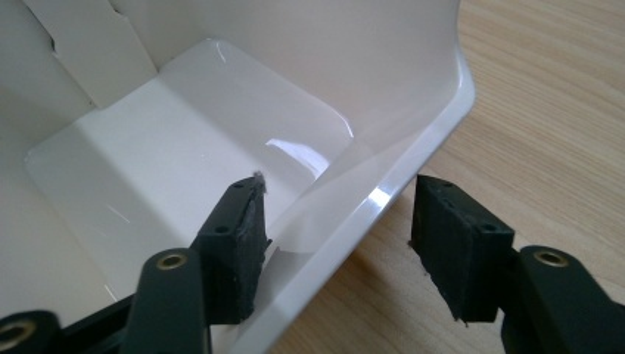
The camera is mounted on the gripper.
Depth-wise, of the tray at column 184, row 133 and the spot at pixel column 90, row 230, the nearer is the spot at pixel column 90, row 230.
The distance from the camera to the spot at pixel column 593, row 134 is 15.5 cm.
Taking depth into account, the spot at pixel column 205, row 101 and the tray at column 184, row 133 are 2.3 cm apart.
